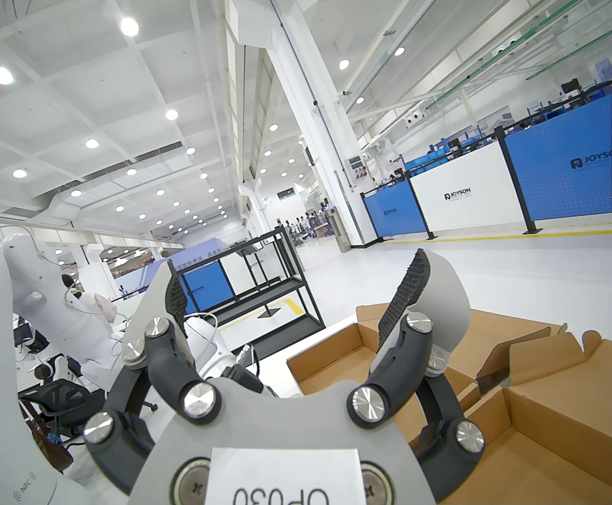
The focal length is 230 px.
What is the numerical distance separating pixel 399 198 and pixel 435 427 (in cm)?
425.7

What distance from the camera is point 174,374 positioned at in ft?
0.224

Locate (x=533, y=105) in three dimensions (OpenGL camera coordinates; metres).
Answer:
(3.524, 2.141, -3.096)

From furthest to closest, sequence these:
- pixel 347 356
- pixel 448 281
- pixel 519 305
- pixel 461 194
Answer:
pixel 461 194 > pixel 519 305 > pixel 347 356 > pixel 448 281

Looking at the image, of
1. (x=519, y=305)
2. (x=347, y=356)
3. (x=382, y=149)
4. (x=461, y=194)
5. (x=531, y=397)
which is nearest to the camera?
(x=531, y=397)

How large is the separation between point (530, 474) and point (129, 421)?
41.8 cm

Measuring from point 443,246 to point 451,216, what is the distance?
1.790 ft

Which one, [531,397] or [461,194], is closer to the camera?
[531,397]

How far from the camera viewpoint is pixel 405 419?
0.374 m

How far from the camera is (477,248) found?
2519 mm

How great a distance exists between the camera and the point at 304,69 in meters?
3.487

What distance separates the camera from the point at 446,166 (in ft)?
9.913

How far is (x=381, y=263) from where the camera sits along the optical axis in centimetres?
334.8

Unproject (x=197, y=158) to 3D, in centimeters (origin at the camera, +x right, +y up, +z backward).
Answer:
(-231.1, 210.3, -533.2)

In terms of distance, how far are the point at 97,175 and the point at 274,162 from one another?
3705 mm

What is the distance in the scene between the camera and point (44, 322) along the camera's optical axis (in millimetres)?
386

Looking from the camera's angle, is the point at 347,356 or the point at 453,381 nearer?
the point at 453,381

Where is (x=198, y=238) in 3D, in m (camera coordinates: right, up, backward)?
(-2.535, 0.253, -5.930)

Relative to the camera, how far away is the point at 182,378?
0.221 feet

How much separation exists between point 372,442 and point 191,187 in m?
6.615

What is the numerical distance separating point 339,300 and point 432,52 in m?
5.354

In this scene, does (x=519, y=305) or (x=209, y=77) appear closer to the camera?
(x=519, y=305)

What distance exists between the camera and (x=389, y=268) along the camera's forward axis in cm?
303.7
